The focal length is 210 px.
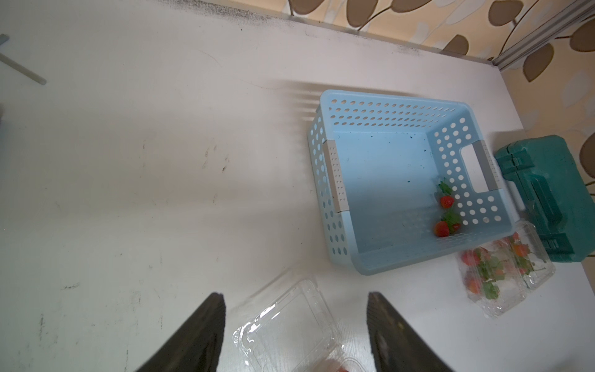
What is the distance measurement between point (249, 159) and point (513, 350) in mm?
535

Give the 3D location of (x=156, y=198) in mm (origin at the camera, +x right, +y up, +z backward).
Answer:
(-166, -15, -245)

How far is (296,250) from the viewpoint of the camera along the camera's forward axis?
28.1 cm

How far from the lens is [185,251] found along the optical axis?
24.0cm

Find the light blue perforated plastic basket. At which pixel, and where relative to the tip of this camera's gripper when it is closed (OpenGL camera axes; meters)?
(386, 99), offset (0.131, 0.168, -0.208)

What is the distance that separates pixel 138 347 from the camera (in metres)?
0.206

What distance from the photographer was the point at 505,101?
57.8 centimetres

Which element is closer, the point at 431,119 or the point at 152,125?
the point at 152,125

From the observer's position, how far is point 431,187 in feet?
1.273

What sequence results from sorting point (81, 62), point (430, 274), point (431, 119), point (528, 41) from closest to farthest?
1. point (81, 62)
2. point (430, 274)
3. point (431, 119)
4. point (528, 41)

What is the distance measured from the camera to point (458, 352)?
319mm

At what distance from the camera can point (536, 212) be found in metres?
0.433

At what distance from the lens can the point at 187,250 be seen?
241 mm

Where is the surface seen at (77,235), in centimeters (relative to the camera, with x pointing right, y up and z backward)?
(-22.6, -4.9, -21.4)

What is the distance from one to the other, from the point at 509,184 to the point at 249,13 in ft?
2.125

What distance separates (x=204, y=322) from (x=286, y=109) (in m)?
0.305

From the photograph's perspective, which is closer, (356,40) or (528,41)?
(356,40)

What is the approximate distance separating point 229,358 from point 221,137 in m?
0.250
